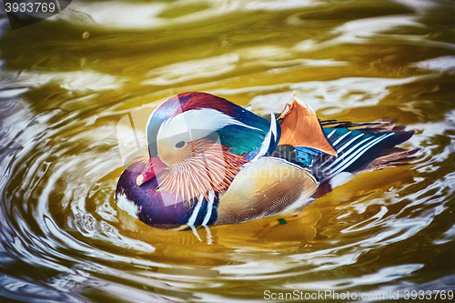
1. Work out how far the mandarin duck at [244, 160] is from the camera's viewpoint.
31.4 inches
